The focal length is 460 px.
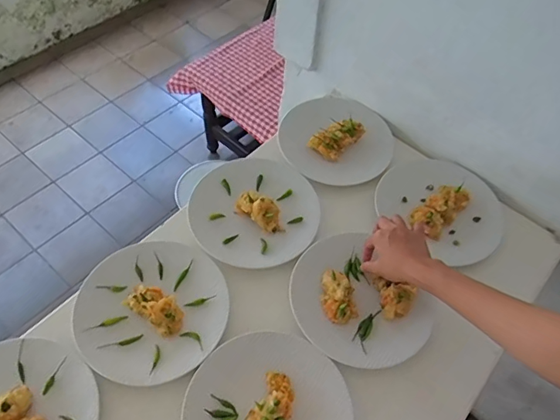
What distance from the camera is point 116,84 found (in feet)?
6.481

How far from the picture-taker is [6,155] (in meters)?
1.717

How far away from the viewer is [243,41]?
1546 mm

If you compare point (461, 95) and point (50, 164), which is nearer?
point (461, 95)

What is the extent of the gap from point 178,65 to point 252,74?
808 millimetres

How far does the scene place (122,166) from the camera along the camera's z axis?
5.692 ft

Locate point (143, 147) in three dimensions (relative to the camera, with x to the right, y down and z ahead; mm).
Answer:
(-530, -242, 1796)

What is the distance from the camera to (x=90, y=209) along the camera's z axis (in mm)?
1628

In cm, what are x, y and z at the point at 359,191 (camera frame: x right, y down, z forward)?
(13.2, -3.1, 76.9)

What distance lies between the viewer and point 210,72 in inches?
57.88

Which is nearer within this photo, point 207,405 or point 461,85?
point 207,405

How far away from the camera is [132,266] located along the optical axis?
0.662 m

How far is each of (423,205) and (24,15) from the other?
75.42 inches

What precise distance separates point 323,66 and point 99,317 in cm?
59.0

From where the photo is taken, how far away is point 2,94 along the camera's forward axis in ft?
6.224

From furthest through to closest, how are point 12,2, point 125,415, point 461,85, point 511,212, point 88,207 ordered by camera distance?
point 12,2 > point 88,207 > point 511,212 > point 461,85 > point 125,415

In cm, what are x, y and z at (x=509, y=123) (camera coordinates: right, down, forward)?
(34.2, -12.9, 69.1)

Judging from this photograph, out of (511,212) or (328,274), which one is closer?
(328,274)

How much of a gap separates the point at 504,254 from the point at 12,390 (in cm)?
71.4

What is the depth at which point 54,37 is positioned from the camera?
2079mm

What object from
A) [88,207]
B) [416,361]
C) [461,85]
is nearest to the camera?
[416,361]

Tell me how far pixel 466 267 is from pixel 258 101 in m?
0.883

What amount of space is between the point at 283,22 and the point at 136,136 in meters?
1.124
